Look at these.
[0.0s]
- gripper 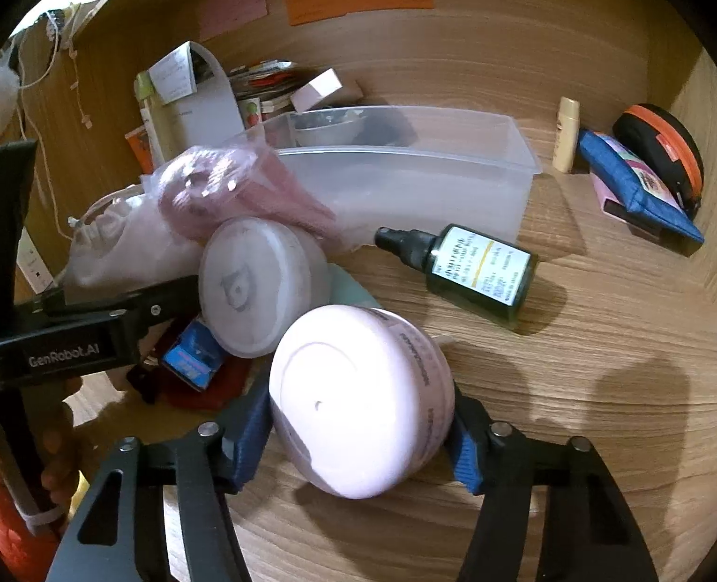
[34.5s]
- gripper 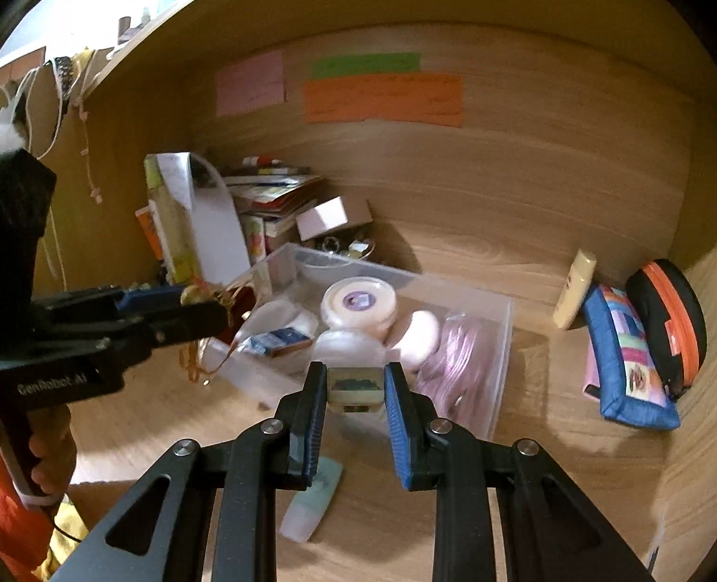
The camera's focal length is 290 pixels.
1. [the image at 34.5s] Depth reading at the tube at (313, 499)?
16.2 cm
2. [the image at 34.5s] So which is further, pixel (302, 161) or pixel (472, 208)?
Pixel (302, 161)
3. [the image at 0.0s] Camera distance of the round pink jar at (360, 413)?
7.3 cm
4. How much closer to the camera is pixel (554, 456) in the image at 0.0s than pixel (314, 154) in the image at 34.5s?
31.1 cm
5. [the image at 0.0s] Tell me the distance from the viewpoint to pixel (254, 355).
11.9 cm
